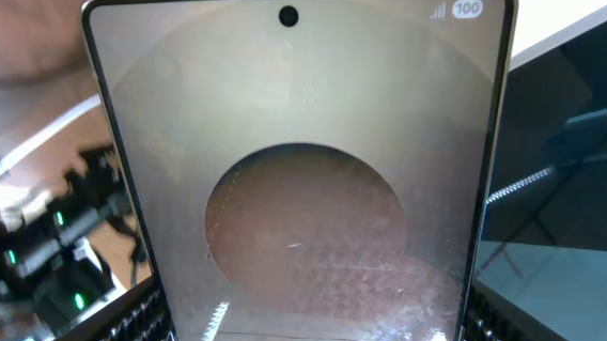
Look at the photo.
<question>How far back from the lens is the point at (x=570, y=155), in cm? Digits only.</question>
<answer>157.0</answer>
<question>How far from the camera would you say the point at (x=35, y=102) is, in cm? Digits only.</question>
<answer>51.0</answer>
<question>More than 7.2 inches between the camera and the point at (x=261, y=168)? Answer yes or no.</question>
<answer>no</answer>
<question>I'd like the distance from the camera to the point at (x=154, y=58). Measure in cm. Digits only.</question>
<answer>7.1</answer>
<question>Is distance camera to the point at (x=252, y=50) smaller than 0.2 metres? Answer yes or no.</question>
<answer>yes</answer>
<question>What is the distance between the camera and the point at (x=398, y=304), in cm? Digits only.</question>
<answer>9.0</answer>
